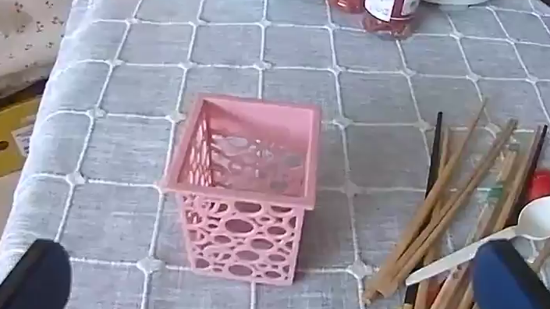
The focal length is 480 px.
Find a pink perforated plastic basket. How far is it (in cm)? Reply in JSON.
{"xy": [253, 218], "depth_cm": 25.6}
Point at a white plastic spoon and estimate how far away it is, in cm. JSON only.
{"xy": [548, 215], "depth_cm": 33.5}
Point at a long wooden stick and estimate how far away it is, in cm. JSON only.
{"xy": [388, 285], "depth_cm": 29.4}
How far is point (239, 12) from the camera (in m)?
0.526
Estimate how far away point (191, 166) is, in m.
0.273
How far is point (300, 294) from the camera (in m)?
0.302
